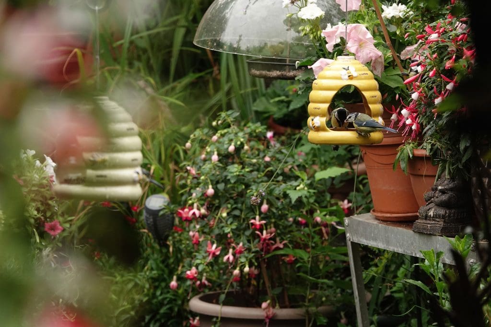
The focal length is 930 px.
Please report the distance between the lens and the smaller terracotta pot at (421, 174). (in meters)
Approx. 2.297 meters.
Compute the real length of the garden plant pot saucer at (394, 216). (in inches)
Approx. 4.8 inches.
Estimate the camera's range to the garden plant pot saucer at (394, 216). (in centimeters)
Approx. 239.3 centimeters.
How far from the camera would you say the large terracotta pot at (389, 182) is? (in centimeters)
Approx. 241.6 centimeters.
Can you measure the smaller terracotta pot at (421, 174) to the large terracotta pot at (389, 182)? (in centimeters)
Approx. 13.5 centimeters.
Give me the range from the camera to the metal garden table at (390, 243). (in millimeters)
Approx. 2338 millimeters.
